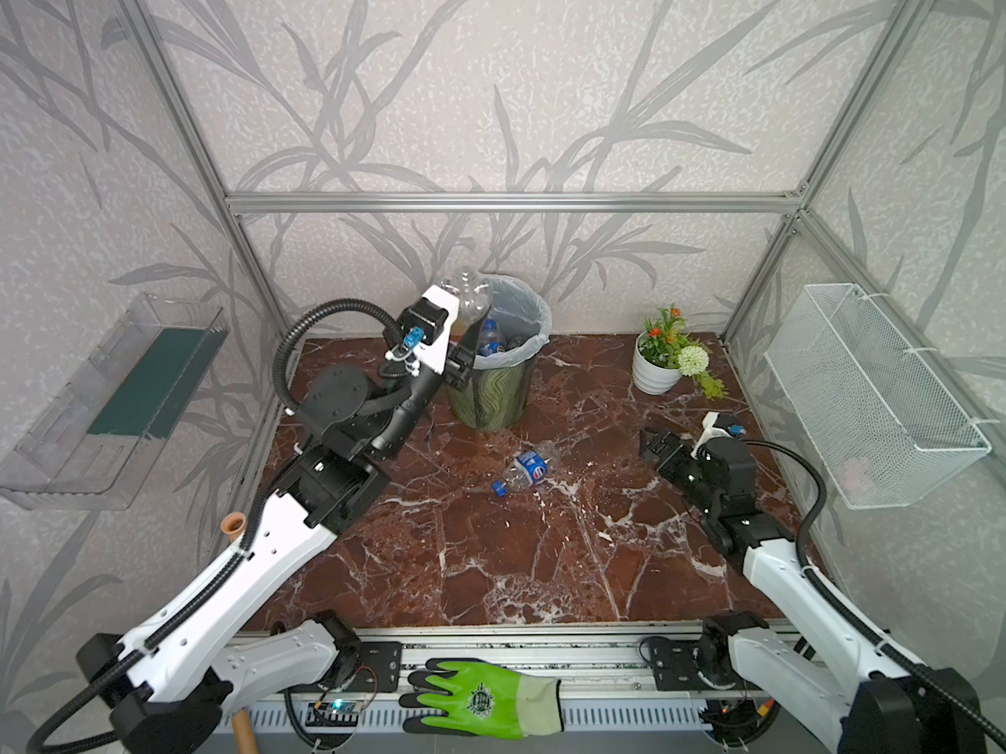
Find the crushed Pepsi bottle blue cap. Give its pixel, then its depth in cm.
(530, 467), 94.1 cm
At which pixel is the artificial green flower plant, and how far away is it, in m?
(667, 339), 1.009 m
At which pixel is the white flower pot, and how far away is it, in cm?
(652, 378), 105.3 cm
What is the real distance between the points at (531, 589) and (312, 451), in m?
0.537
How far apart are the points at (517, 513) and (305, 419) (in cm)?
61.4
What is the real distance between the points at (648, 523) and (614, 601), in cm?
16.7
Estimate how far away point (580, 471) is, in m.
0.984
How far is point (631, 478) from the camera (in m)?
0.972
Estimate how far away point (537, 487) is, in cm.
95.7
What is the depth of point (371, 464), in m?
0.457
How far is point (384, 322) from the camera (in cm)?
39.5
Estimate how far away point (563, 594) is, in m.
0.827
